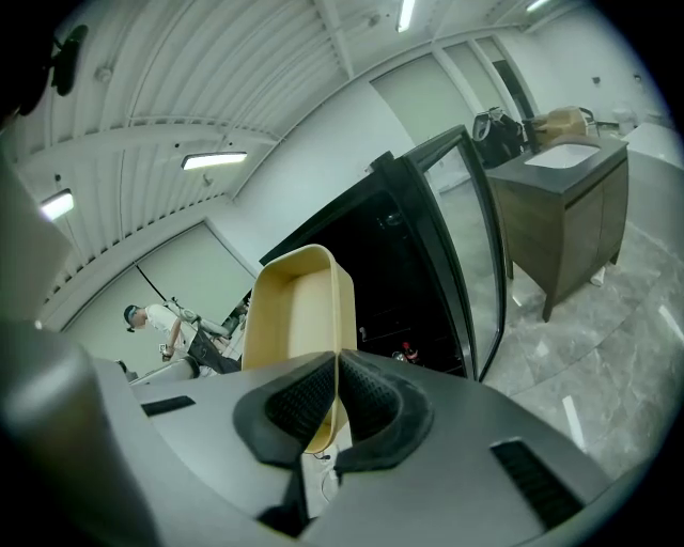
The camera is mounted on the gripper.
Which is further into the scene, pixel 378,152 or pixel 342,383?
=> Pixel 378,152 sits farther back.
What's the camera's distance to pixel 437,131? I need it in feet. No need to be exact.
=> Somewhere near 7 feet.
How far is pixel 233,249 from me, looking through this camera? I need it in feet. No need to be exact.
=> Estimated at 11 feet.
